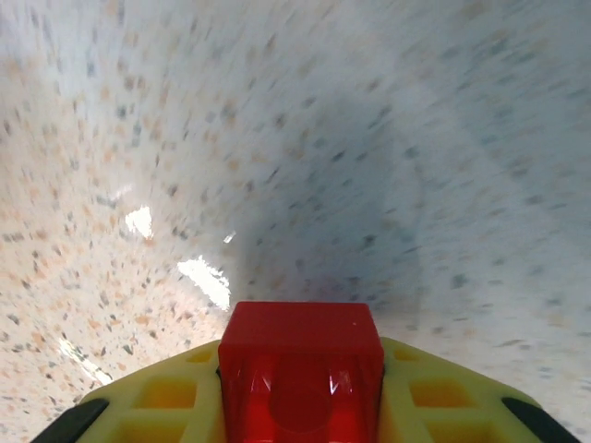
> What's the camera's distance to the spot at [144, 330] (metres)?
approx. 0.115 m
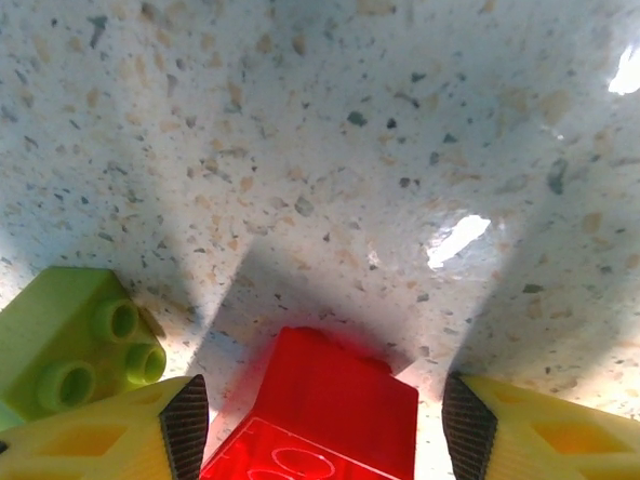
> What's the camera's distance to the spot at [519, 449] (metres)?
approx. 0.061 m
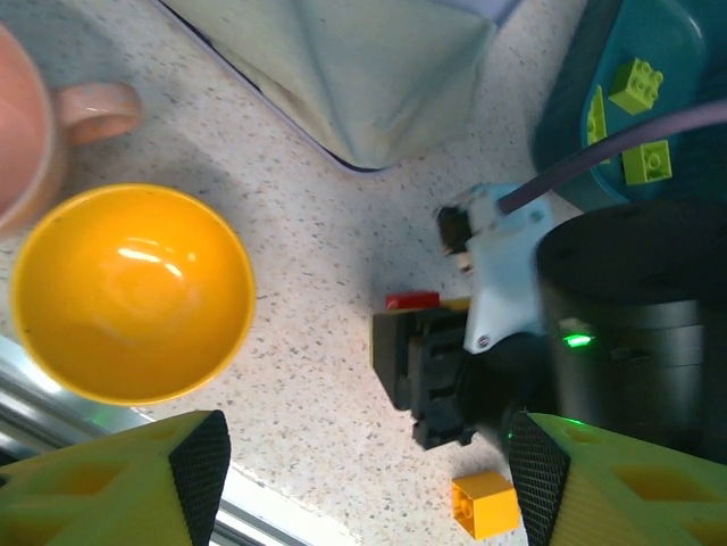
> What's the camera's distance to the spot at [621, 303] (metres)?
approx. 0.101 m
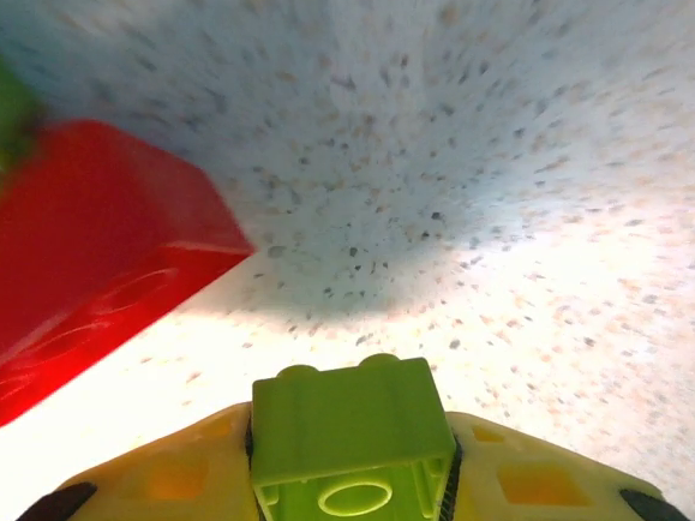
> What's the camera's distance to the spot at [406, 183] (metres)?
approx. 0.103 m
